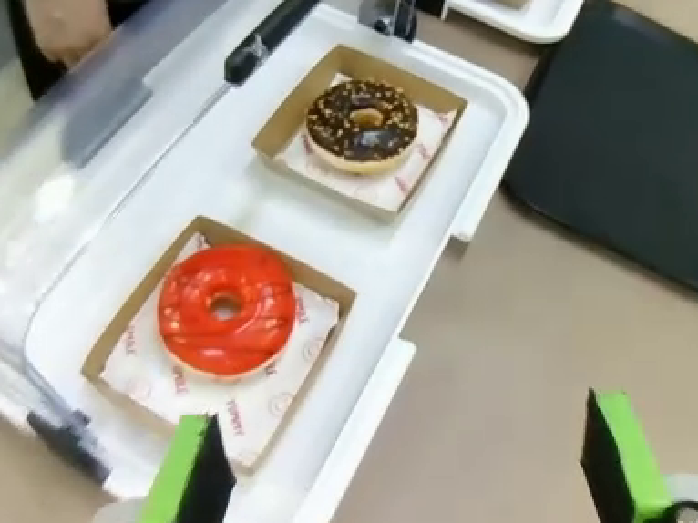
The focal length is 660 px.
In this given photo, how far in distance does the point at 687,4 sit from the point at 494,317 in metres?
0.567

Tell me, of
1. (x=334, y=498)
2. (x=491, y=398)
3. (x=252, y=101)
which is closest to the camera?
(x=334, y=498)

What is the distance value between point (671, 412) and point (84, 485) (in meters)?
0.423

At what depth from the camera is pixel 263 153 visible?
506 mm

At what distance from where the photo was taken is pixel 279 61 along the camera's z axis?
1.934ft

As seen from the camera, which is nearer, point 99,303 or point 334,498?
point 334,498

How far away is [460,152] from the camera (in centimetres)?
55.0

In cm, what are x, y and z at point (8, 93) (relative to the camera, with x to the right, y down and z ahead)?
(-100.0, -48.1, 170.9)

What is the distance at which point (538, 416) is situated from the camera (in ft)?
1.457

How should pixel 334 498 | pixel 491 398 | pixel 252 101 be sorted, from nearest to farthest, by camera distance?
pixel 334 498
pixel 491 398
pixel 252 101

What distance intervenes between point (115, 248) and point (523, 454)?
1.088 feet

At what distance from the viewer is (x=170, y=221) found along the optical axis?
494 millimetres

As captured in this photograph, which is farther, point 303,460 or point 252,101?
point 252,101

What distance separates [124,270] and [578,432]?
350mm

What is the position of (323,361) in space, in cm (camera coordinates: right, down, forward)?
(-1.7, 6.8, 43.9)

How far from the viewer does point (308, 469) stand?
1.329 feet

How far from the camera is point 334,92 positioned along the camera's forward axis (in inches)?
21.22

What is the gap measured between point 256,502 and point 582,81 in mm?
507

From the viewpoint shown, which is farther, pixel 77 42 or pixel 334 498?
pixel 77 42

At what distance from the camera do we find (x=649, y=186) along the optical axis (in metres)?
0.563

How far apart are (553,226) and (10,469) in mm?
458

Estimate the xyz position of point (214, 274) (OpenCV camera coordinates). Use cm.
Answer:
(-9.0, 0.9, 43.3)

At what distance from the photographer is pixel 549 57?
636 millimetres
